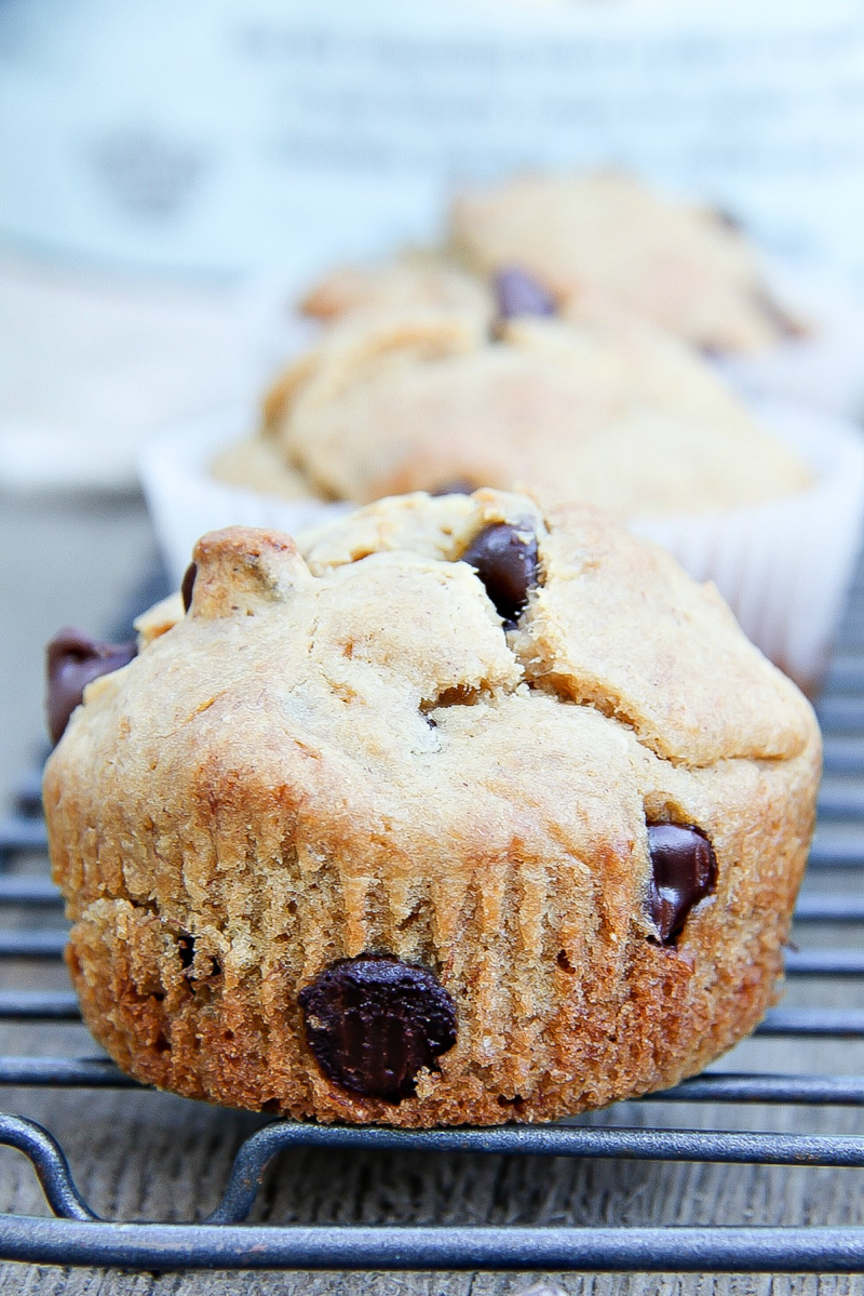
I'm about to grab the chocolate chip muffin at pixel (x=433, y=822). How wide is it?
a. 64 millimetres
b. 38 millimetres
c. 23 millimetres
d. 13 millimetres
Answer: a
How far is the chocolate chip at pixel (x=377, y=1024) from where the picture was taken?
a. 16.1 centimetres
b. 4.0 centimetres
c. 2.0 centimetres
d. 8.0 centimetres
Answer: a
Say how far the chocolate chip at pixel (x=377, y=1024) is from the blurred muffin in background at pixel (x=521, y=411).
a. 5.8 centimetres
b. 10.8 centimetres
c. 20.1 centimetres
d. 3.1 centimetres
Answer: b
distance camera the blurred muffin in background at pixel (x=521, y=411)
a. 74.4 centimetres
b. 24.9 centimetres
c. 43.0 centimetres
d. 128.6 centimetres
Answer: b
